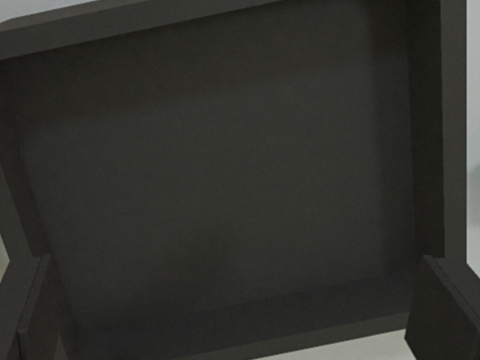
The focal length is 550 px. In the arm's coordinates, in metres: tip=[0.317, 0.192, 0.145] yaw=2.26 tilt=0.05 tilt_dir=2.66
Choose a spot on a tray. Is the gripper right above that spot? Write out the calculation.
Tray: pixel (229, 155)
Going straight down, the gripper lands at: (201, 171)
Error right in the image ≈ 0.009 m
Error up in the image ≈ 0.004 m
Image right, in the arm's axes = (cos(yaw), sin(yaw)) = (cos(2.26), sin(2.26)) = (-0.636, 0.772)
Image up, in the arm's axes = (-sin(yaw), cos(yaw)) = (-0.772, -0.636)
Move = error right * image right + error up * image up = 0.009 * (-0.636, 0.772) + 0.004 * (-0.772, -0.636) = (-0.009, 0.004) m
Goal = tip + move = (0.317, 0.192) + (-0.009, 0.004) = (0.308, 0.196) m
Length of the move = sqrt((-0.009)^2 + 0.004^2) = 0.010 m
Lined up (within 0.02 m)? 0.010 < 0.02, so yes
